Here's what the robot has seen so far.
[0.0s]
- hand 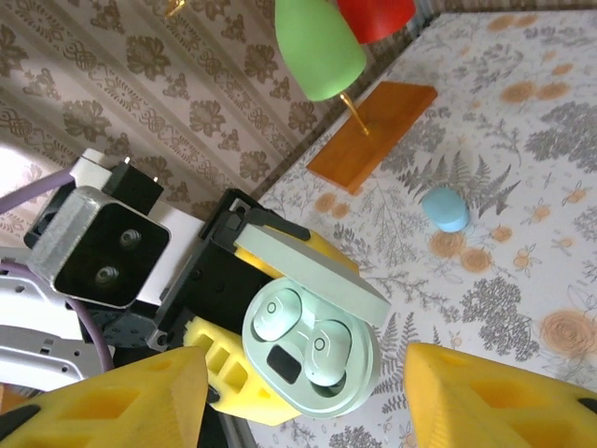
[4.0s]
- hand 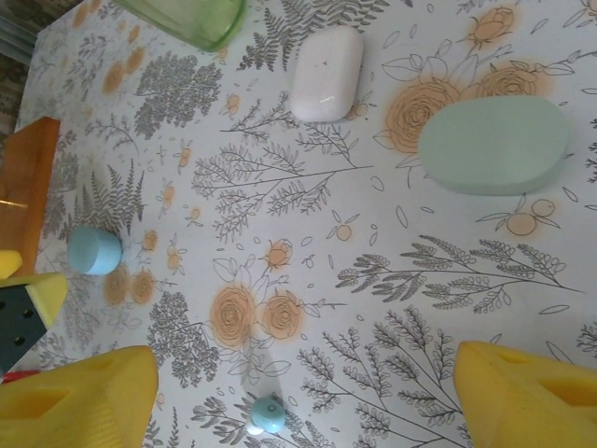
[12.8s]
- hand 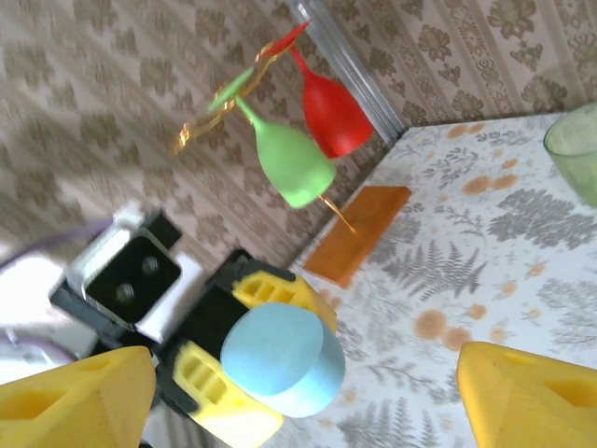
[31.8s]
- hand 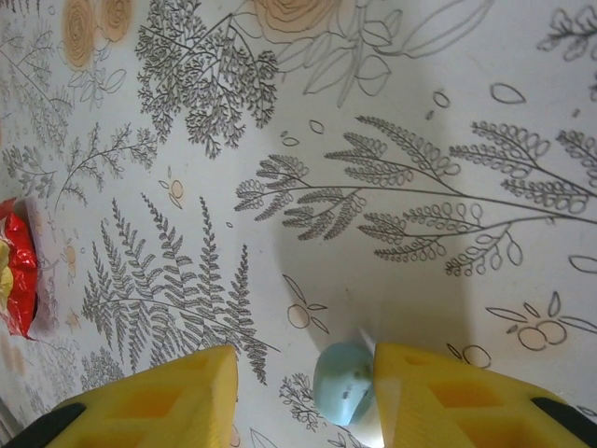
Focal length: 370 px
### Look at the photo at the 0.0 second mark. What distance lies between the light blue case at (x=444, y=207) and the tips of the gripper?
Approximately 37 centimeters.

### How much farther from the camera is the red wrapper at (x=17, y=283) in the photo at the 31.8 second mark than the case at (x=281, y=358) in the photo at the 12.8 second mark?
11 centimeters.

